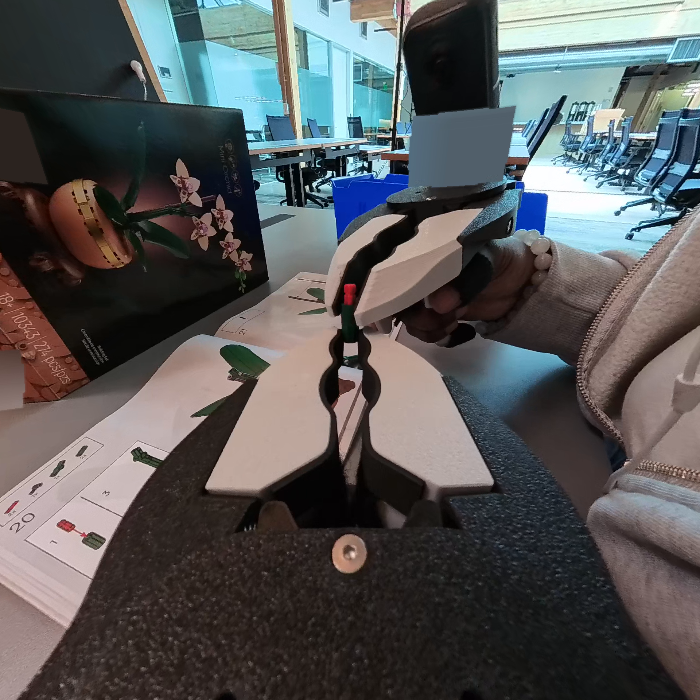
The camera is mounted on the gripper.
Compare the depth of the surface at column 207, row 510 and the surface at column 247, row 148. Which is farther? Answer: The surface at column 247, row 148.
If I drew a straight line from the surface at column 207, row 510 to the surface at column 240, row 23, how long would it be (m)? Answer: 6.289 meters.
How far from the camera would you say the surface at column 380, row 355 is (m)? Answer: 0.106 meters.
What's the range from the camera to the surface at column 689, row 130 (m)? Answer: 2.458 meters.
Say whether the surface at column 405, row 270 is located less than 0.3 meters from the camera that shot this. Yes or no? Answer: Yes.
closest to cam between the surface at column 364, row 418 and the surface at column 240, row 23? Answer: The surface at column 364, row 418.
